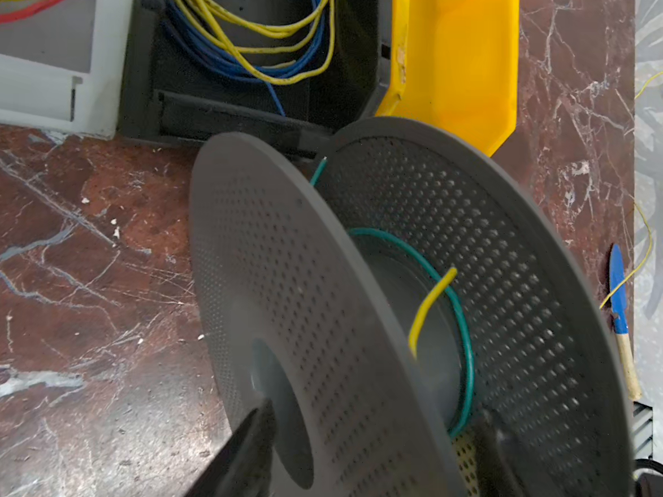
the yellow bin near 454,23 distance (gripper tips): 31.4 centimeters
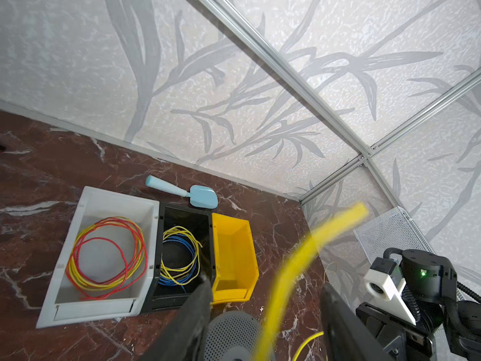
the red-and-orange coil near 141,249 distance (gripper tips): 34.4 centimeters
